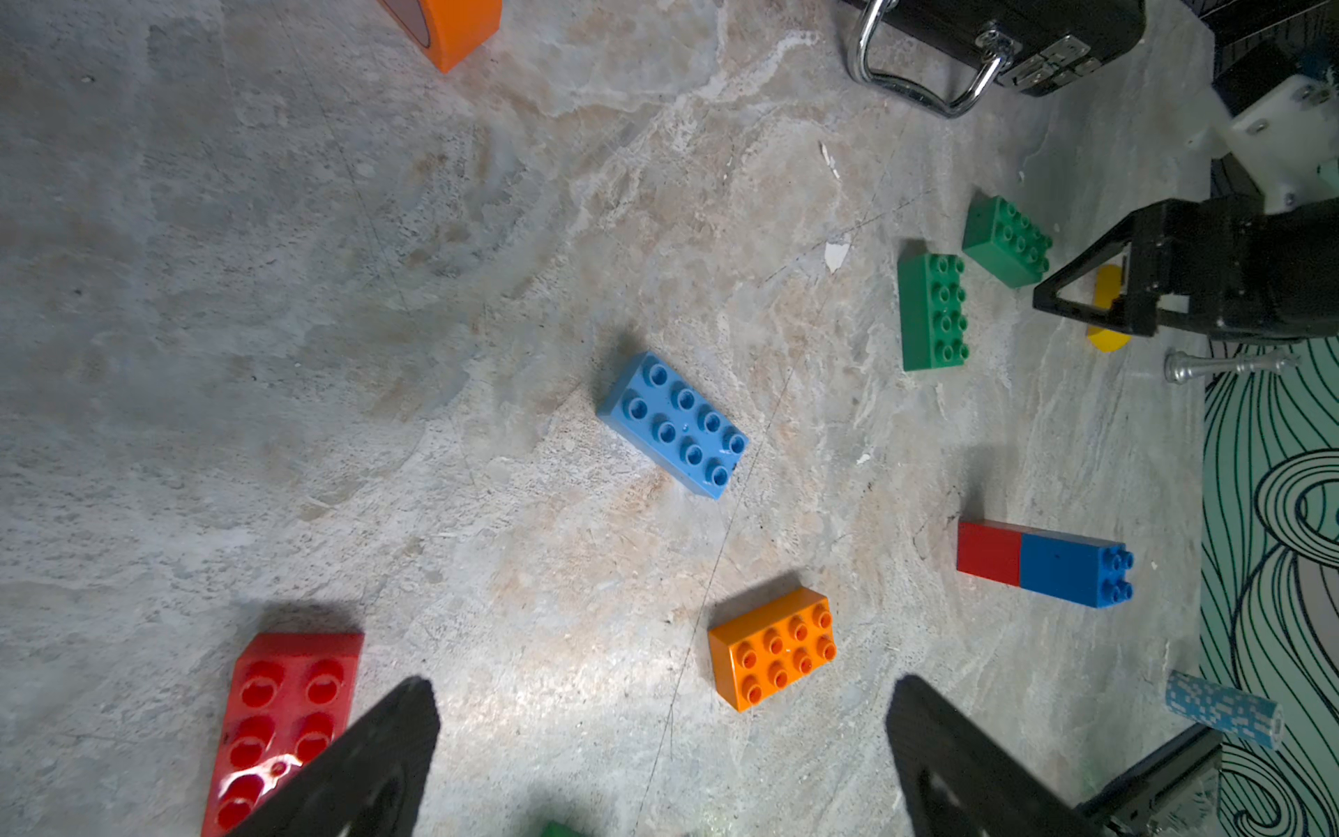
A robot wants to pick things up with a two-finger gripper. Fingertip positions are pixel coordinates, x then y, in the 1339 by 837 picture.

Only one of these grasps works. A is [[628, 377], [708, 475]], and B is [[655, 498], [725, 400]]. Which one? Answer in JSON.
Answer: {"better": "B", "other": "too_narrow"}

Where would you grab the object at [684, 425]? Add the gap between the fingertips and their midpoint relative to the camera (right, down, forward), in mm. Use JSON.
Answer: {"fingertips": [[637, 481], [697, 377]], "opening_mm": 54, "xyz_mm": [3, 0, 216]}

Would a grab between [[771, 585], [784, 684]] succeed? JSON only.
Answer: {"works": true}

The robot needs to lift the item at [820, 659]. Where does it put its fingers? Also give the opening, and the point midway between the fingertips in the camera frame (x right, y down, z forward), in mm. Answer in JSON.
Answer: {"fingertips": [[764, 724], [767, 557]], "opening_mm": 81, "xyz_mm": [54, 104, 244]}

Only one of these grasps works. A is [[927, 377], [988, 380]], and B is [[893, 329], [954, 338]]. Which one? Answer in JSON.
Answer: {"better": "B", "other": "finger_hits_object"}

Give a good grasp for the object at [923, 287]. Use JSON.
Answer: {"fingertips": [[925, 249], [937, 377]]}

